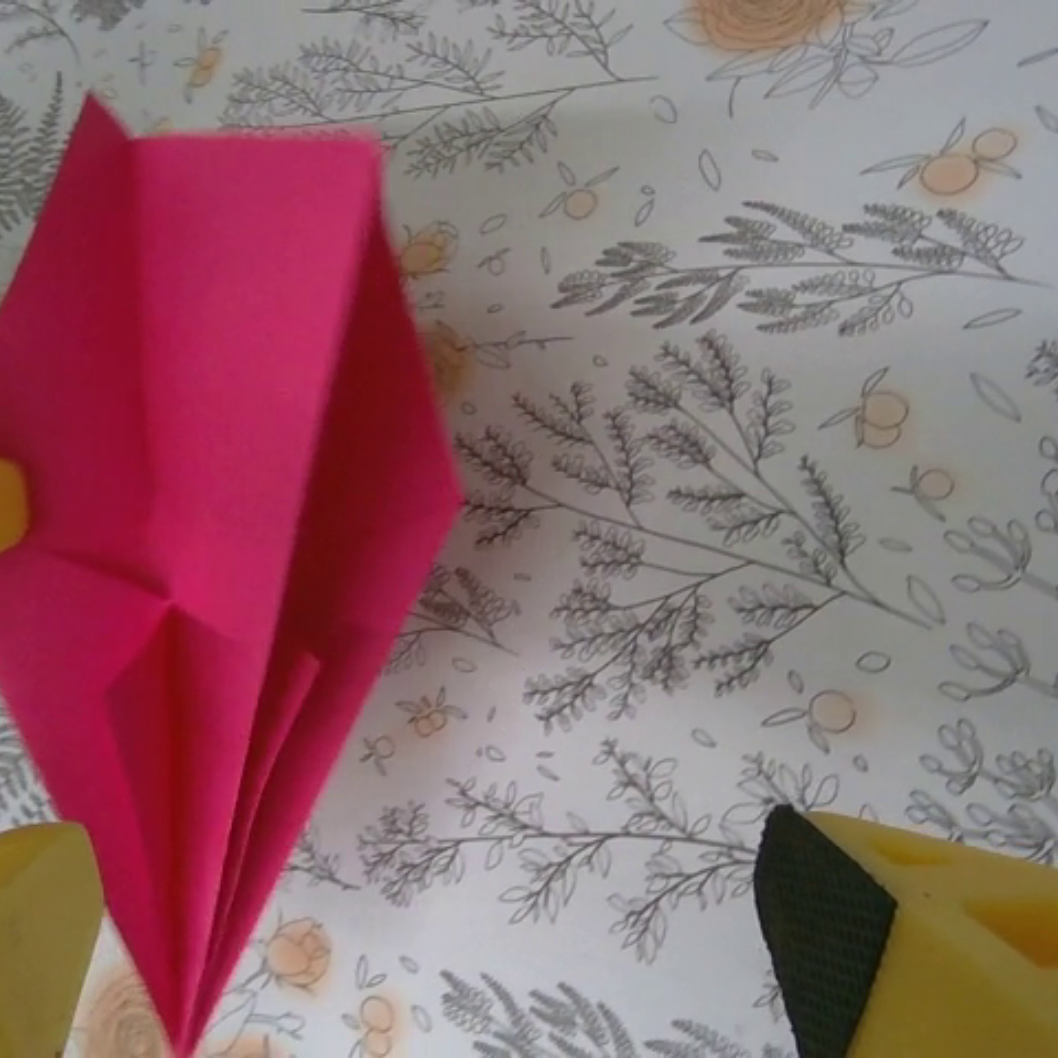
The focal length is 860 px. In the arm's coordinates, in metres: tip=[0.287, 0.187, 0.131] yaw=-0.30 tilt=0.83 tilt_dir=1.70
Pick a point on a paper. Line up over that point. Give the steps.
Paper: pixel (203, 384)
Spot straight below the gripper: (643, 818)
Gap right in the picture ~ -0.063 m
Gap up in the picture ~ 0.085 m
Picture right, in the arm's axes = (cos(yaw), sin(yaw)) = (cos(-0.30), sin(-0.30)) = (0.955, -0.296)
Picture up, in the arm's axes = (-sin(yaw), cos(yaw)) = (0.296, 0.955)
Move = gap right * picture right + gap up * picture up = -0.063 * (0.955, -0.296) + 0.085 * (0.296, 0.955) = (-0.035, 0.100) m
Goal = tip + move = (0.287, 0.187) + (-0.035, 0.100) = (0.252, 0.287) m
Distance to move = sqrt((-0.035)**2 + 0.100**2) = 0.106 m
Lined up to begin with (within 0.02 m)? 0.106 >= 0.02, so no
